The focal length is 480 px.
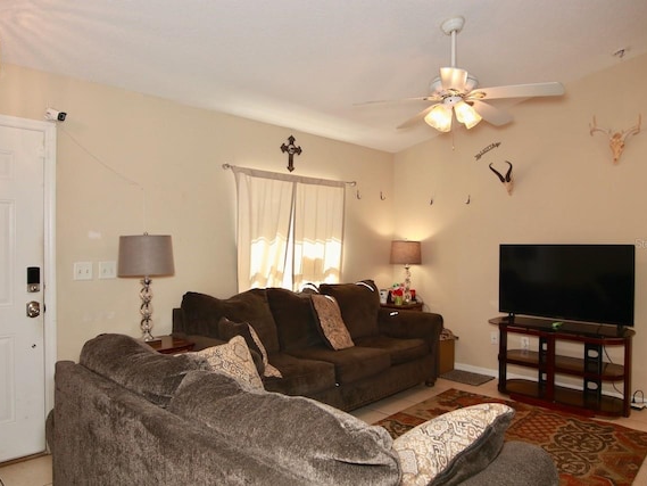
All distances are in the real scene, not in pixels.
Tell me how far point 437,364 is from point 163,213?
2.85 m

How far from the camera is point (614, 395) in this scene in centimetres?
426

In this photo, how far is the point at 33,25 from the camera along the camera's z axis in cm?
264

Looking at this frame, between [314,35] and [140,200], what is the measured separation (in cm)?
173

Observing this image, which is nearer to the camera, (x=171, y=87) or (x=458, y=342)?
(x=171, y=87)

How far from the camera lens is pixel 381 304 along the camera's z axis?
213 inches

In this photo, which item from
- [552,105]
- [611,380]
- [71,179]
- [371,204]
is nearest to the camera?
[71,179]

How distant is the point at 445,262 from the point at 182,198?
3011 millimetres

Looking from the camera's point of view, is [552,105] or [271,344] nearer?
[271,344]

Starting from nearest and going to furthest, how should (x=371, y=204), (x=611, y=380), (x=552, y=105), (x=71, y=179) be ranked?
1. (x=71, y=179)
2. (x=611, y=380)
3. (x=552, y=105)
4. (x=371, y=204)

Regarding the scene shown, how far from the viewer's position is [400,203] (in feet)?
19.4

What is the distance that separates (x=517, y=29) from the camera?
11.1ft

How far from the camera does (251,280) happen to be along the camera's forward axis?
430cm

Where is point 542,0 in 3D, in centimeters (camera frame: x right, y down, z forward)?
(140, -155, 305)

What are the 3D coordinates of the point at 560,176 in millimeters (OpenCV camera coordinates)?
(2269, -632, 4582)

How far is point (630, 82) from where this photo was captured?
4.18 meters

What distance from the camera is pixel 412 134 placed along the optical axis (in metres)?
5.38

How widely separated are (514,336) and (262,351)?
2919 millimetres

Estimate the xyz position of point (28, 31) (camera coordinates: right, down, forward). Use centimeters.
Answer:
(-165, -119, 269)

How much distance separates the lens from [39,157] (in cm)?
312

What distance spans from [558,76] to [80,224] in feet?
13.8

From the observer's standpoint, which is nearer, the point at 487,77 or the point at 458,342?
the point at 487,77

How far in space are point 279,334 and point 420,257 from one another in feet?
7.46
